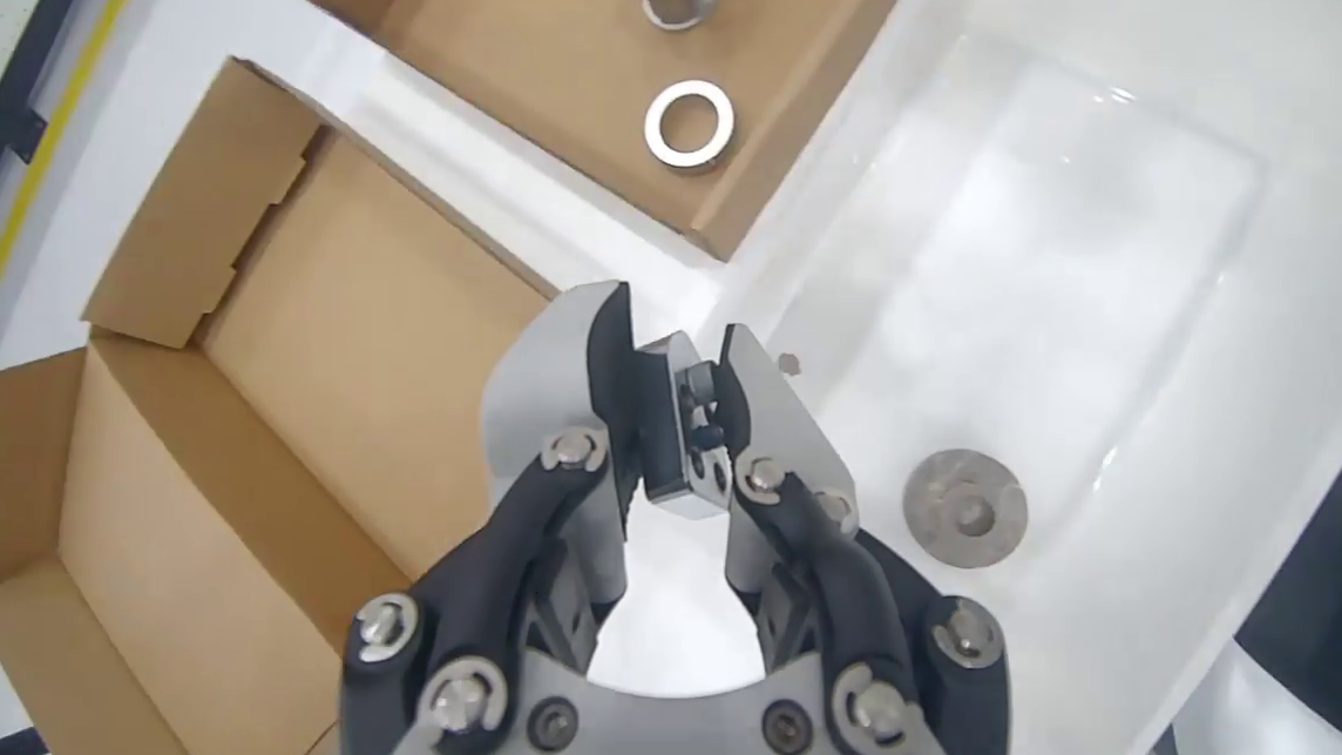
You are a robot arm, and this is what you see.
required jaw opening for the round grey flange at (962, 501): 58mm.
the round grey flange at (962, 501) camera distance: 253mm.
